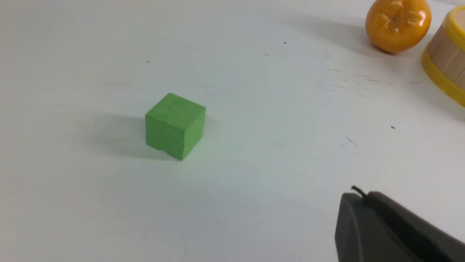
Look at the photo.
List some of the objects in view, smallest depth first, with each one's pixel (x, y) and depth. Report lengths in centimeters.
green cube block: [174, 125]; 24.7 cm
yellow wooden cylinder: [443, 59]; 42.3 cm
orange bell pepper: [392, 26]; 43.2 cm

